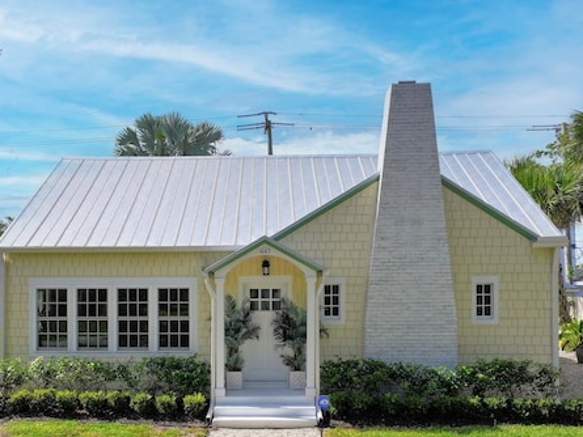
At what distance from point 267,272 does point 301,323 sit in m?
1.27

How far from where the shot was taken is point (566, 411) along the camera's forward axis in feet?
36.5

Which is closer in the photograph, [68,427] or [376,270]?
[68,427]

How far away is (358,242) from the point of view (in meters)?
12.8

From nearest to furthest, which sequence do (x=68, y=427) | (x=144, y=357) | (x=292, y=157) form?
(x=68, y=427)
(x=144, y=357)
(x=292, y=157)

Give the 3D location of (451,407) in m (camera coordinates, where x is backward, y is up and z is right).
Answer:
(-11.06, -3.35, 2.82)

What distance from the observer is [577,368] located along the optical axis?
17.2 m

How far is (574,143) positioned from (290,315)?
1059cm

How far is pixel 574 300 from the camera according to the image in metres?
22.1

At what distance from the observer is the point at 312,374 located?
458 inches

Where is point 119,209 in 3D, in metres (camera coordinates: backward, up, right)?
(-13.65, 0.19, -3.88)

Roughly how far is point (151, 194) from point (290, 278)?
408 cm

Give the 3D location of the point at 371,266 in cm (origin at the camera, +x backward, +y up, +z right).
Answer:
(-1235, -95, 158)

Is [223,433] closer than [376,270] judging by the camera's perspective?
Yes

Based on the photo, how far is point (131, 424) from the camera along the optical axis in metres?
10.7

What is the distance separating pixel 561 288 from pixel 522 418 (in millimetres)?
12390

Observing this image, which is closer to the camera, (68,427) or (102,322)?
(68,427)

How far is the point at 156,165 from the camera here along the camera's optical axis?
1563cm

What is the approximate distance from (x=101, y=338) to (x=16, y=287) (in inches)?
81.9

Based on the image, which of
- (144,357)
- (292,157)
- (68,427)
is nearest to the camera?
(68,427)

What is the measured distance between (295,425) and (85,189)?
25.1 feet

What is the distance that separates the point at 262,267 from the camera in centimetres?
1246

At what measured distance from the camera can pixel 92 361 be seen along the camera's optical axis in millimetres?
12102
